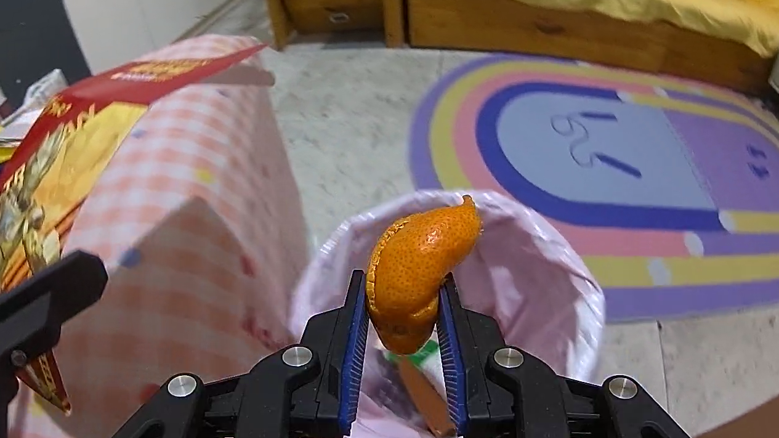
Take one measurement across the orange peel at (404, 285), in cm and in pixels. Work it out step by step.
Physical span ≈ 4.5 cm
Edges: (379, 337), (444, 207)
Apparent span = √((444 - 379)² + (337 - 207)²) = 145 px
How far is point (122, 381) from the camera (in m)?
0.125
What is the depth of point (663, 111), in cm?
95.7
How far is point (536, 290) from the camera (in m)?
0.372
